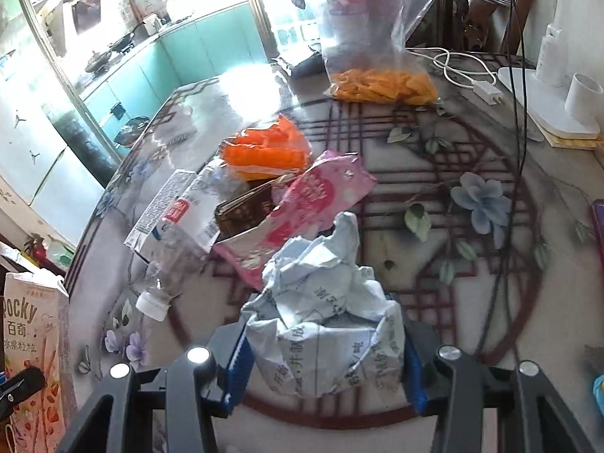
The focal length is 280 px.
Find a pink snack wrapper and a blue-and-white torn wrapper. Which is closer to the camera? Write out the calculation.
Pink snack wrapper: at (337, 180), depth ≈ 25.5 cm
Blue-and-white torn wrapper: at (322, 326), depth ≈ 7.7 cm
Comparison: 7.7 < 25.5
Answer: blue-and-white torn wrapper
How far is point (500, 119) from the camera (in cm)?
32.9
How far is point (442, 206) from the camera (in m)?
0.265
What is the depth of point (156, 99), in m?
2.042
